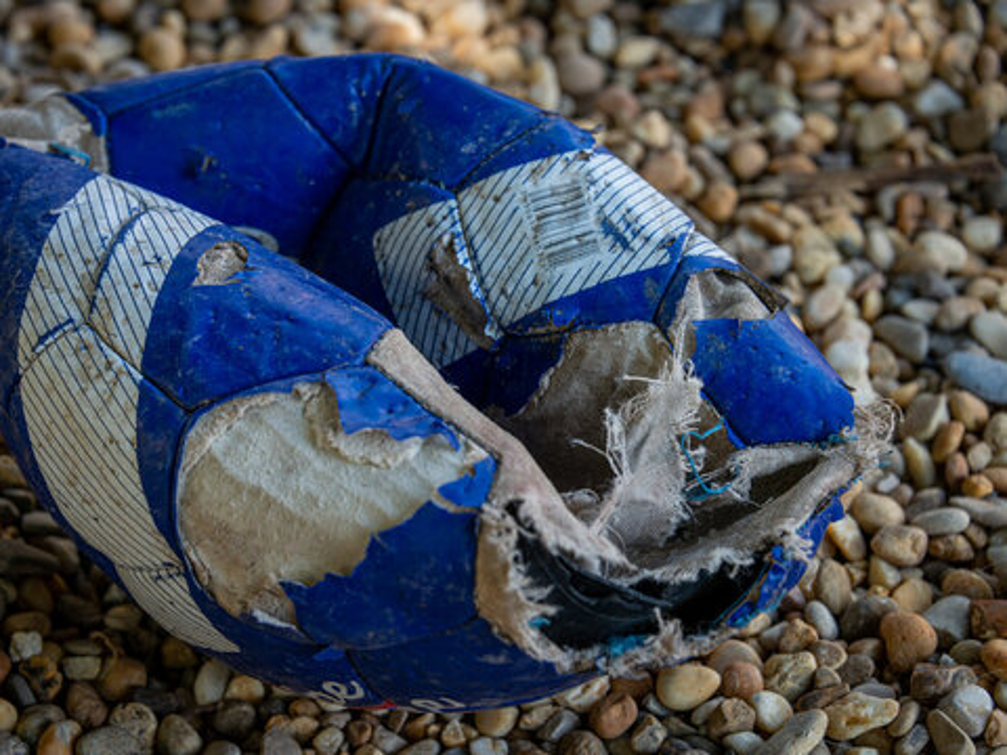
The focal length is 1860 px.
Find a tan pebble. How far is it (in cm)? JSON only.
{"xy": [859, 716], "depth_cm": 45.1}
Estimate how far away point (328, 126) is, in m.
0.504
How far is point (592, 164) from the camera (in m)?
0.460
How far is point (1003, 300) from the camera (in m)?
0.584
